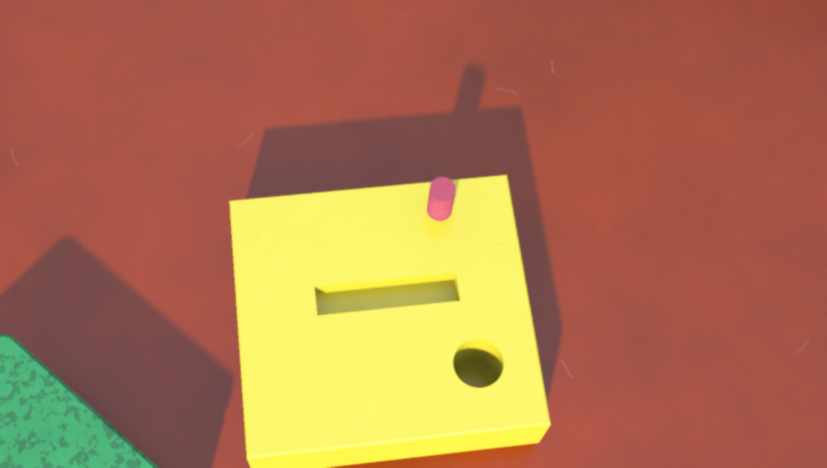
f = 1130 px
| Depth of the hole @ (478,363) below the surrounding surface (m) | 0.022 |
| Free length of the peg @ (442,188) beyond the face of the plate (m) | 0.015 |
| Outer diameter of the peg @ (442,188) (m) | 0.008 |
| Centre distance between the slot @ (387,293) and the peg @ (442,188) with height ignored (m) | 0.032 |
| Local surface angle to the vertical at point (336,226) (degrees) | 90 |
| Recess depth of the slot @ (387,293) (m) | 0.006 |
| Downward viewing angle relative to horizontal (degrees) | 67 |
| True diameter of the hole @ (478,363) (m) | 0.015 |
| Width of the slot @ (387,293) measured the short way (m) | 0.009 |
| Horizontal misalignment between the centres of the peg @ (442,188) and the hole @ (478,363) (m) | 0.050 |
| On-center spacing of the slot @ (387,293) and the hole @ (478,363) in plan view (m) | 0.034 |
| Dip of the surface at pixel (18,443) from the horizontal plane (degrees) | 0 |
